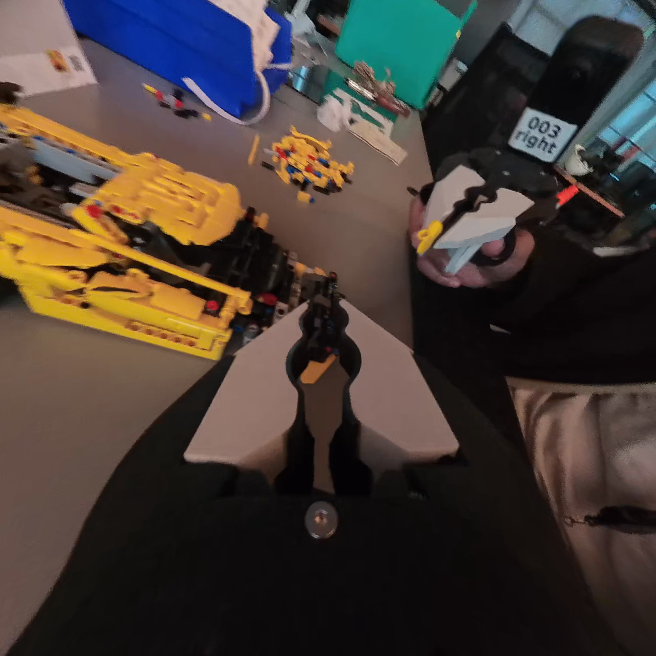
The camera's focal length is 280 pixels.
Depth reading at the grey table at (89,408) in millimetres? 142 millimeters.
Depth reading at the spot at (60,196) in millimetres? 157 millimeters.
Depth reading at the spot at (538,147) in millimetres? 224 millimeters.
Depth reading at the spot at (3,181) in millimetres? 144 millimeters.
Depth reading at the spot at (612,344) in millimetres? 268 millimeters.
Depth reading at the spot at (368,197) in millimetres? 437 millimeters.
